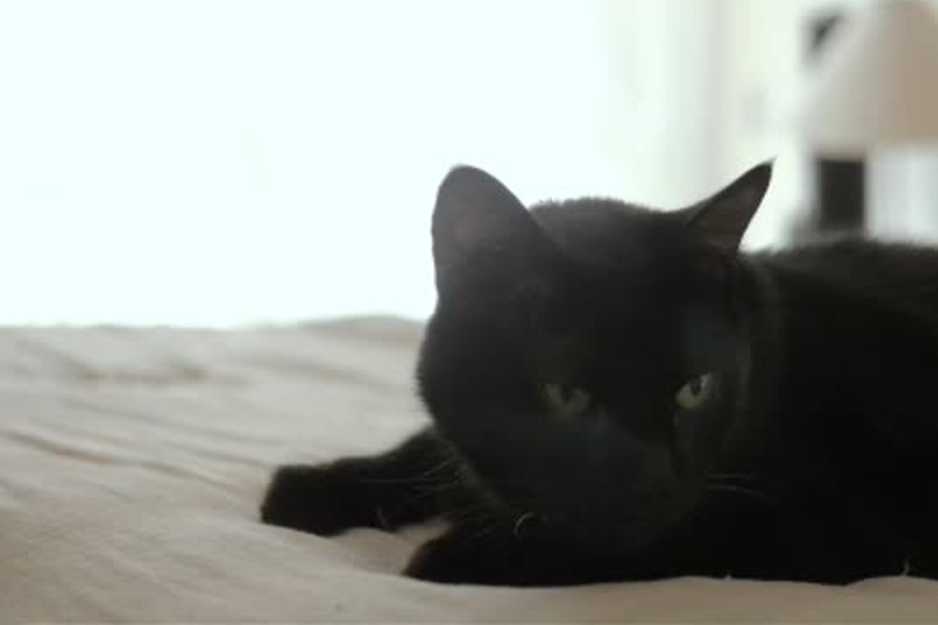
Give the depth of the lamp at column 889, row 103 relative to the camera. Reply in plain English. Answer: The lamp at column 889, row 103 sits about 8.5 ft away.
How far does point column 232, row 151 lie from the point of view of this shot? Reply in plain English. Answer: Roughly 9.7 ft.
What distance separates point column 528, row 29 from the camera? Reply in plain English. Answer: 10.6 ft, roughly.
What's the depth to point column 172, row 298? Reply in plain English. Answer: 9.7 ft or so.
